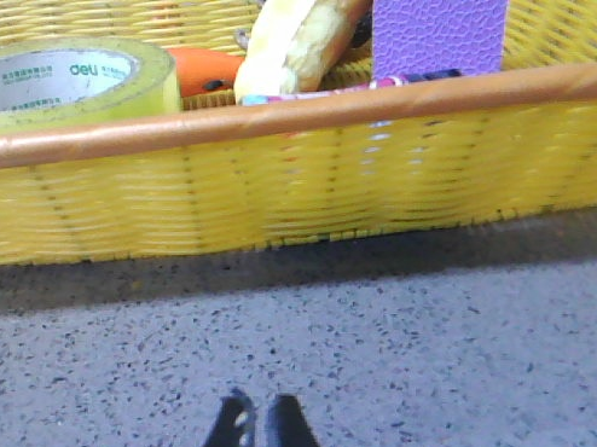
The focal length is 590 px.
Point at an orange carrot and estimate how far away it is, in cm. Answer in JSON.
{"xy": [204, 69], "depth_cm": 32.9}
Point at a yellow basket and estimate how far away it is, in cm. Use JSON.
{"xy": [534, 138], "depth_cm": 17.9}
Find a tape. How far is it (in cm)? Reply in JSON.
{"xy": [48, 83], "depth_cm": 28.2}
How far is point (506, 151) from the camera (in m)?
0.18
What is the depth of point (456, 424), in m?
0.16
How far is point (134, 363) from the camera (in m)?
0.19
